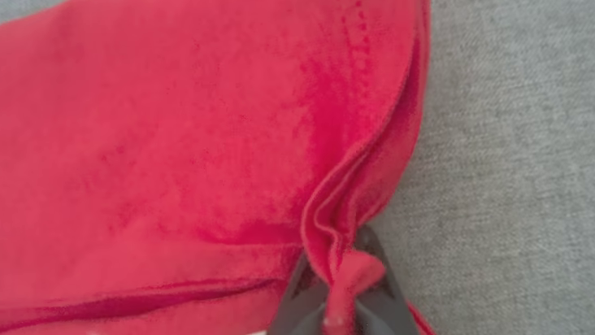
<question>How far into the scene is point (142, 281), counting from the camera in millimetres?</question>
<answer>Approx. 106 mm</answer>
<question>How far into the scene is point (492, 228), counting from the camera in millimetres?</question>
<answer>Approx. 92 mm</answer>
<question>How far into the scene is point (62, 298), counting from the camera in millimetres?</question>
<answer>Approx. 111 mm</answer>
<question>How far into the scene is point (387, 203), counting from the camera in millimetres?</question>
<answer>Approx. 99 mm</answer>
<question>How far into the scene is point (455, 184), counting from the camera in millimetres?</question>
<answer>Approx. 96 mm</answer>
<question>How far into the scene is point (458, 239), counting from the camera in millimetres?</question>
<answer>Approx. 94 mm</answer>
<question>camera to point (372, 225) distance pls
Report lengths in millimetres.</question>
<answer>Approx. 99 mm</answer>
